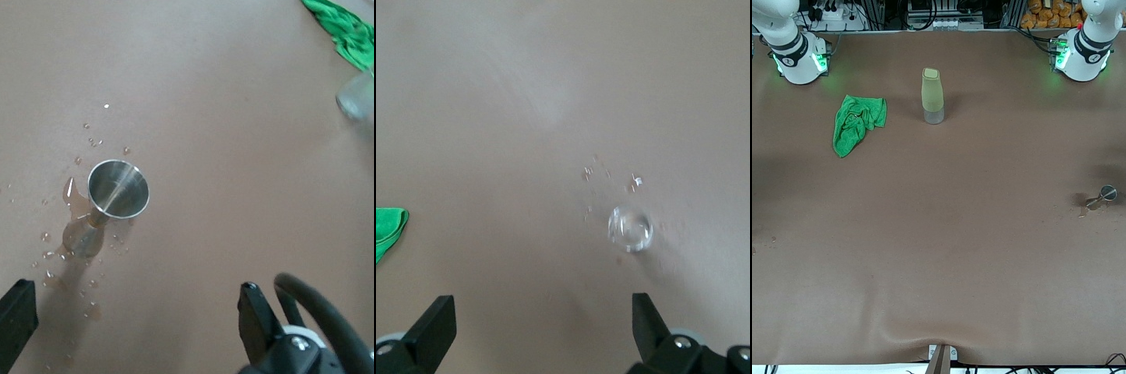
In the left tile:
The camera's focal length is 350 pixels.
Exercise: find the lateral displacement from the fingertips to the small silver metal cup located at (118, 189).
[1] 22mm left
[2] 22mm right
[1]

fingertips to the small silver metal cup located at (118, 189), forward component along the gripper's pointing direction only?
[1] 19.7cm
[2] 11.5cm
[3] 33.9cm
[2]

